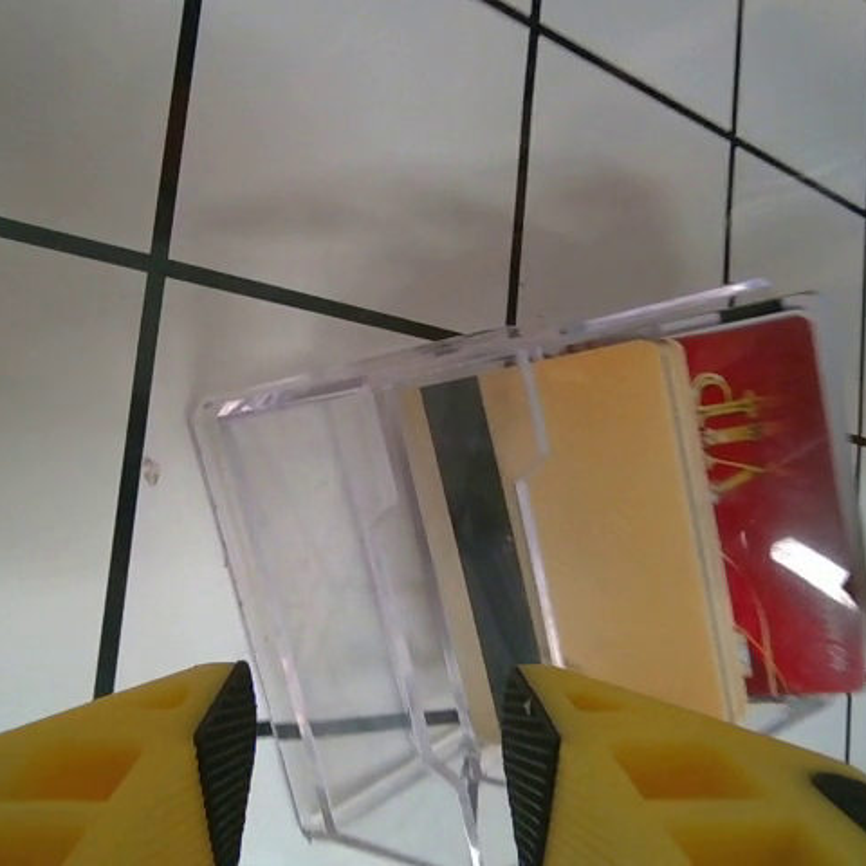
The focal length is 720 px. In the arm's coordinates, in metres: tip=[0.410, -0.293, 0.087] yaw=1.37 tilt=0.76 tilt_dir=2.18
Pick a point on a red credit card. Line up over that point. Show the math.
Red credit card: pixel (755, 370)
Spot straight below the gripper: (193, 611)
Gap right in the picture ≈ 0.100 m
Gap up in the picture ≈ 0.052 m
Picture right, in the arm's axes = (cos(yaw), sin(yaw)) = (cos(1.37), sin(1.37)) = (0.199, 0.980)
Picture up, in the arm's axes = (-sin(yaw), cos(yaw)) = (-0.980, 0.199)
Move = gap right × picture right + gap up × picture up = 0.100 × (0.199, 0.980) + 0.052 × (-0.980, 0.199) = (-0.031, 0.108) m
New position = tip + move = (0.410, -0.293) + (-0.031, 0.108) = (0.379, -0.185) m
Distance to move = √((-0.031)² + 0.108²) = 0.112 m
Lined up before the move (within 0.02 m)? 0.112 ≥ 0.02, so no
